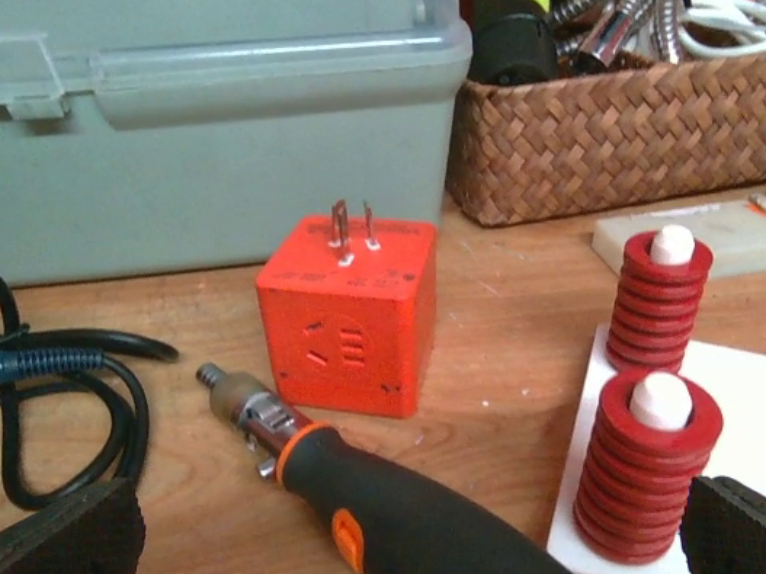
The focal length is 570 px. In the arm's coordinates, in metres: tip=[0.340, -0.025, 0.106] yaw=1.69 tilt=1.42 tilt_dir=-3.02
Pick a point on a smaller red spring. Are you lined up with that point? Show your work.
Smaller red spring: pixel (656, 302)
Going straight down, the gripper lands: below the image
Gap right in the image ≈ 0.086 m
Gap up in the image ≈ 0.107 m
Image right, in the arm's axes = (cos(yaw), sin(yaw)) = (cos(1.69), sin(1.69)) = (-0.119, 0.993)
Image up, in the arm's axes = (-sin(yaw), cos(yaw)) = (-0.993, -0.119)
Move = gap right × image right + gap up × image up = 0.086 × (-0.119, 0.993) + 0.107 × (-0.993, -0.119) = (-0.116, 0.073) m
New position = tip + move = (0.340, -0.025) + (-0.116, 0.073) = (0.224, 0.048) m
Distance to move = √((-0.116)² + 0.073²) = 0.137 m
Lined up (within 0.02 m)? 0.137 ≥ 0.02, so no
